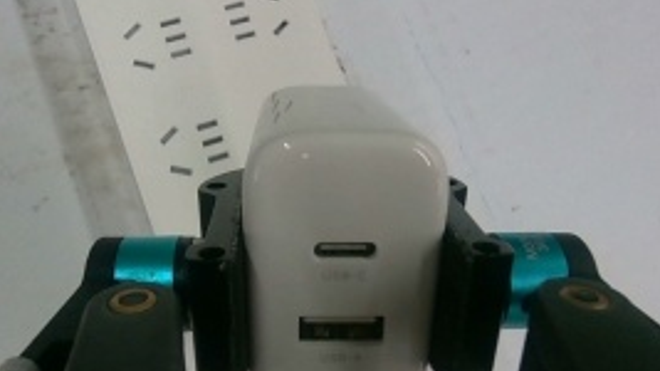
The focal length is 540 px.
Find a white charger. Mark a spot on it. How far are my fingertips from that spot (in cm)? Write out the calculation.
Where the fingertips would meet: pixel (326, 275), depth ≈ 11.2 cm
White charger: pixel (342, 283), depth ≈ 8.8 cm
Forward = object depth − fingertip depth = 8.8 − 11.2 = -2.4 cm
Right of the fingertips ≈ 0.1 cm
Down from the fingertips ≈ 0.0 cm
Total distance = √(forward² + right² + down²) = √((-2.4)² + 0.1² + 0.0²) = 2.4 cm
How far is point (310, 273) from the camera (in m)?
0.09
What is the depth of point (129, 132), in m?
0.19
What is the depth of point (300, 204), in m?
0.09
